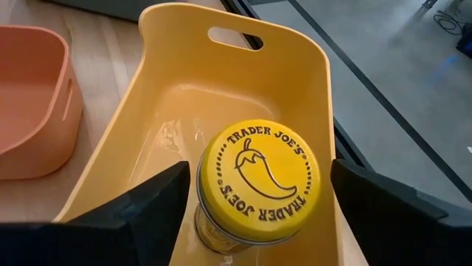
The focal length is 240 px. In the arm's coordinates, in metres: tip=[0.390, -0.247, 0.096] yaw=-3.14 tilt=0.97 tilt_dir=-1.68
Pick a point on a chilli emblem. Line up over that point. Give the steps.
Chilli emblem: at (259, 181)
Where the gripper would land: (258, 174)
Error right in the picture ≈ -0.004 m
Error up in the picture ≈ -0.010 m
Picture right, in the arm's axes = (cos(yaw), sin(yaw)) = (cos(-3.14), sin(-3.14)) = (-1.000, -0.002)
Picture up, in the arm's axes = (-sin(yaw), cos(yaw)) = (0.002, -1.000)
Move = error right * picture right + error up * picture up = -0.004 * (-1.000, -0.002) + (-0.010) * (0.002, -1.000) = (0.004, 0.010) m
Goal = tip + move = (0.390, -0.247) + (0.004, 0.010) = (0.394, -0.237) m
Length of the move = sqrt(0.004^2 + 0.010^2) = 0.011 m
Lined up to begin with (within 0.02 m)? 0.011 < 0.02, so yes
